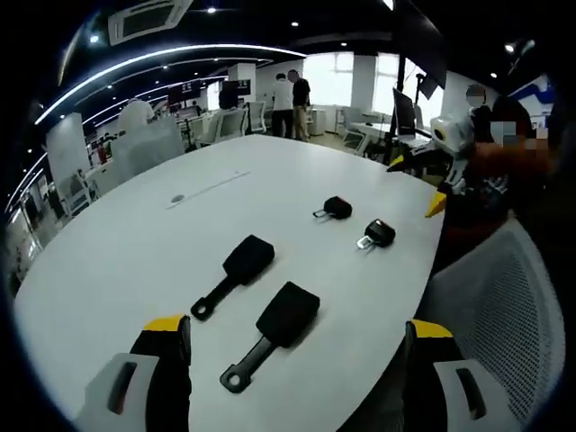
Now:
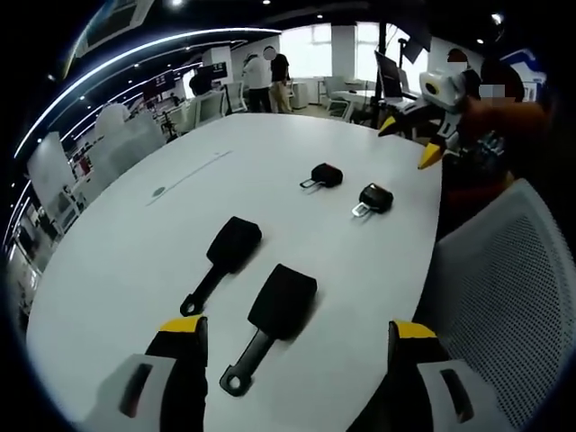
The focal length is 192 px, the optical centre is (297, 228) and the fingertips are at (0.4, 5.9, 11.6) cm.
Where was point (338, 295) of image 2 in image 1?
[339, 314]
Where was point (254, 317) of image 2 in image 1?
[261, 324]
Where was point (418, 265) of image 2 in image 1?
[411, 295]
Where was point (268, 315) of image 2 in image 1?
[274, 324]
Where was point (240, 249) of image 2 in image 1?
[254, 265]
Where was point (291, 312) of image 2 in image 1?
[294, 324]
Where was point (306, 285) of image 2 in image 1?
[311, 302]
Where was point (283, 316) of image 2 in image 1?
[288, 326]
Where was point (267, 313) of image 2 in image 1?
[274, 322]
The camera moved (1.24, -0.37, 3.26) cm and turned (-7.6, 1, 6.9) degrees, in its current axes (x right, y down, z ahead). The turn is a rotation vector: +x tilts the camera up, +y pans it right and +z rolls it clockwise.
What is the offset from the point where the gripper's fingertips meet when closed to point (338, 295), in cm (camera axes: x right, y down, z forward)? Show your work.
Match in image 1: (339, 314)
Lens distortion: too large to triangulate
Depth ≈ 21.4 cm
Right of the camera ≈ 4.9 cm
Down from the camera ≈ 7.9 cm
From the fingertips = (right, down, depth) - fingertips = (4.9, 7.9, 21.4) - (0.4, 5.9, 11.6) = (4.5, 2.0, 9.8) cm
Would closing now pinch that exact spot? no
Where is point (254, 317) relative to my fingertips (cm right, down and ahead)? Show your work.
Match in image 1: (261, 324)
Lens distortion: too large to triangulate
Depth ≈ 17.8 cm
Right of the camera ≈ -4.4 cm
Down from the camera ≈ 9.0 cm
From the fingertips = (right, down, depth) - fingertips = (-4.4, 9.0, 17.8) - (0.4, 5.9, 11.6) = (-4.8, 3.1, 6.2) cm
Would closing now pinch that exact spot? no
